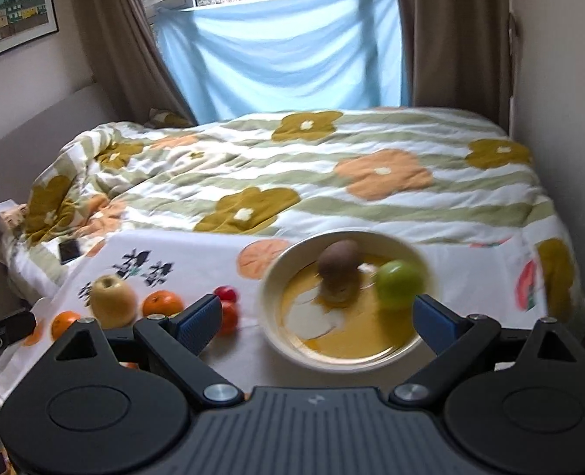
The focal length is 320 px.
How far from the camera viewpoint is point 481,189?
2.470ft

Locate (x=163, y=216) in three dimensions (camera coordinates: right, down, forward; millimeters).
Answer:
(-418, -64, 989)

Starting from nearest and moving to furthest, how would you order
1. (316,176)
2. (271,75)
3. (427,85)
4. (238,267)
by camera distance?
(238,267) < (316,176) < (427,85) < (271,75)

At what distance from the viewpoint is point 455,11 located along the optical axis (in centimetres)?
98.8

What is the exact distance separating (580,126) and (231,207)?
109.6 cm

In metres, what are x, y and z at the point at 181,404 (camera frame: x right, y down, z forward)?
(-0.022, 0.032, 0.054)

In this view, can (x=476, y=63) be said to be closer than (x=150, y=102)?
Yes

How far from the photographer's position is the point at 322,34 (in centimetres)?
137.4

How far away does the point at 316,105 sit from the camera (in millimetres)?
1610

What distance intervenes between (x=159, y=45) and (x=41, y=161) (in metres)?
0.937

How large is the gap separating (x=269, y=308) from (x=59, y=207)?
1111mm

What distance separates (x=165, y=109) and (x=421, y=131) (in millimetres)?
1469

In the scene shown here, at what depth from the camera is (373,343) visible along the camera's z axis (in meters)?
0.318

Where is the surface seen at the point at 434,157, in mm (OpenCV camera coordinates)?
(443, -249, 928)

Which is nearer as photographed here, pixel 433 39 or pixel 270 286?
pixel 270 286

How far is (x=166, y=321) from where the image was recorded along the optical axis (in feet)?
0.322

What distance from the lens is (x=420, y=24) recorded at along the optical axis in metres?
1.077

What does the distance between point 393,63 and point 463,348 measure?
165.8cm

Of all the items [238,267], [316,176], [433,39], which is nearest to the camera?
[238,267]

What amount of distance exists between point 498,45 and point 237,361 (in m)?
1.494

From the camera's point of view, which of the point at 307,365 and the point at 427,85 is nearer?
the point at 307,365

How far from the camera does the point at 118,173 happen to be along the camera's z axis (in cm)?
119.2

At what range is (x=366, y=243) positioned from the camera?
1.349 ft
